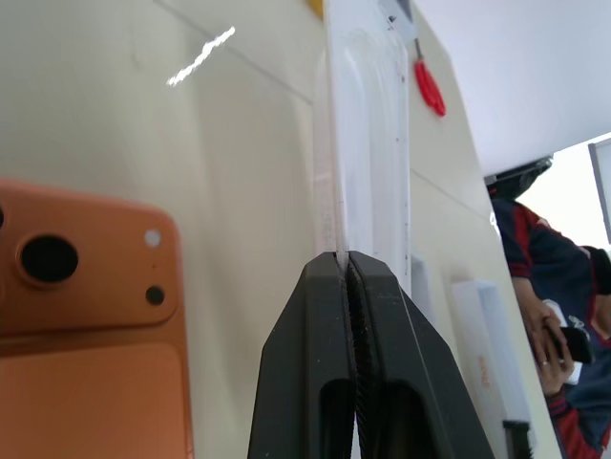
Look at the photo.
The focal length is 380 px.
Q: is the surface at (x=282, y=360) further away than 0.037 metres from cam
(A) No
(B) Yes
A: B
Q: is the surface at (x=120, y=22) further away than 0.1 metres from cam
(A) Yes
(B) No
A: A
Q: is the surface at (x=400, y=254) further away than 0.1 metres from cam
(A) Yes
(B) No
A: A
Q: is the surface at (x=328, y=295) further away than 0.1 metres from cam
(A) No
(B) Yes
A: A
